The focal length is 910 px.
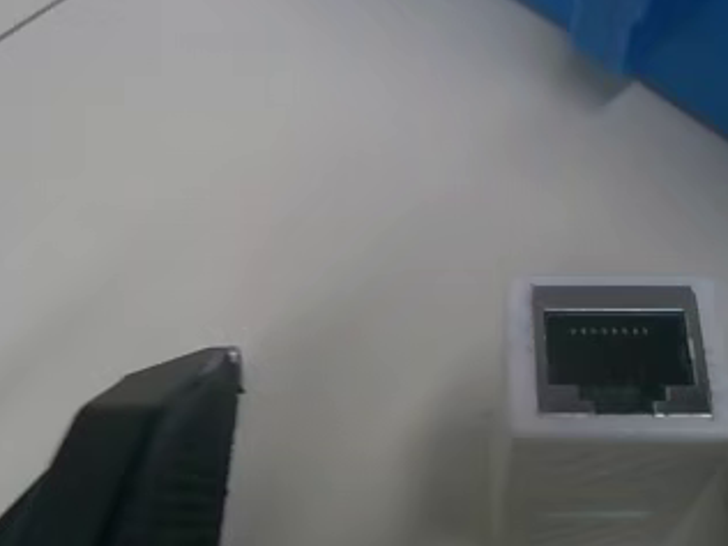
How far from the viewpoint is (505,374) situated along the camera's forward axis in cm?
8.5

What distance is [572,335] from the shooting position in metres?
0.086

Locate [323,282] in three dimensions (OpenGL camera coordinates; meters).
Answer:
(-0.005, -0.001, -0.127)

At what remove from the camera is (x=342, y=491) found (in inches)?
4.27

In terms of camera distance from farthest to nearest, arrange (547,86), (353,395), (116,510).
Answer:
1. (547,86)
2. (353,395)
3. (116,510)

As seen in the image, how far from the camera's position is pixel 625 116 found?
0.143 metres

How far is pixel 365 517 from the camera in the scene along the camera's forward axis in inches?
4.20

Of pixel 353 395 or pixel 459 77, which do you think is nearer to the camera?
pixel 353 395

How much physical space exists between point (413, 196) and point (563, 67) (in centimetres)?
3.7

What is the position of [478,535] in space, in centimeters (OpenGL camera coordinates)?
(1.3, -3.1, -10.5)

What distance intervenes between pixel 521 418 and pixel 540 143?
69 mm

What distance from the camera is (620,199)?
0.134 m

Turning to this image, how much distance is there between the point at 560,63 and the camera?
5.93 inches

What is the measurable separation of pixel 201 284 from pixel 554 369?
60 mm

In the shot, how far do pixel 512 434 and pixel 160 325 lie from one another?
59 mm

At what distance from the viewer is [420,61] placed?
0.153 m

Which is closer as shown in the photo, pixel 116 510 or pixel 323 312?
pixel 116 510

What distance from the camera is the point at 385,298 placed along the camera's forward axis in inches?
4.91

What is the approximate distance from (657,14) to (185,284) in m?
0.076

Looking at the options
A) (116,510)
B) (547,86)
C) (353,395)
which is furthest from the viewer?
(547,86)

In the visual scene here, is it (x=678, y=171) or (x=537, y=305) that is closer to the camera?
(x=537, y=305)

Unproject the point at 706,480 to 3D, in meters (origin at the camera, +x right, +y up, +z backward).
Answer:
(0.033, -0.020, -0.085)

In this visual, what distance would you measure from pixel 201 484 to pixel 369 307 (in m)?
0.041
